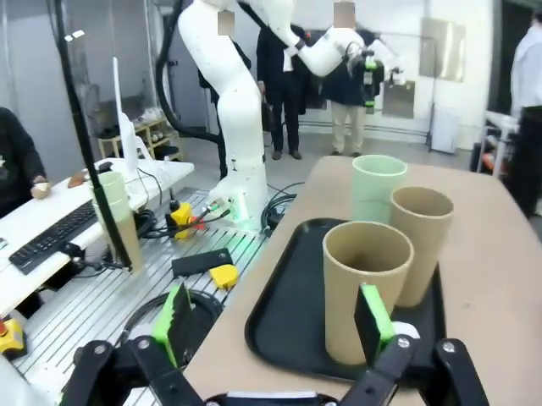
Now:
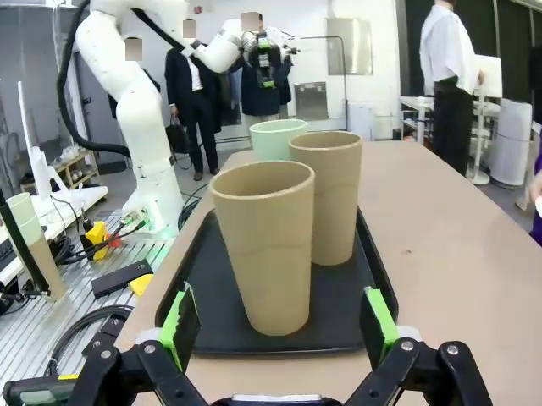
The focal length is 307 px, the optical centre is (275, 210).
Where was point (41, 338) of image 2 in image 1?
[115, 308]
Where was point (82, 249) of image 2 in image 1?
[165, 227]
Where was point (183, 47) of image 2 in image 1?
[286, 46]
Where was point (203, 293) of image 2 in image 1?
[286, 308]
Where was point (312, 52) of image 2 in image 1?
[404, 50]
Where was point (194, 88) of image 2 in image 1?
[284, 69]
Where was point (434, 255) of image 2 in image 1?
[488, 314]
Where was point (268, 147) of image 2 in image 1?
[367, 189]
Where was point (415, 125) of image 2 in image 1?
[496, 143]
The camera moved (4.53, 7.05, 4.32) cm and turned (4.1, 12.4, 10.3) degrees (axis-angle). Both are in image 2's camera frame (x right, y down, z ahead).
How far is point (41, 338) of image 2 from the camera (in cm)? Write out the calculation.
Same point in image 1: (115, 308)
Lens distortion: too large to triangulate
Depth by eye ≈ 45.9 cm
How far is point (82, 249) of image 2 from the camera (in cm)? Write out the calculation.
Same point in image 1: (165, 227)
Lens distortion: too large to triangulate
Depth by eye ≈ 72.1 cm
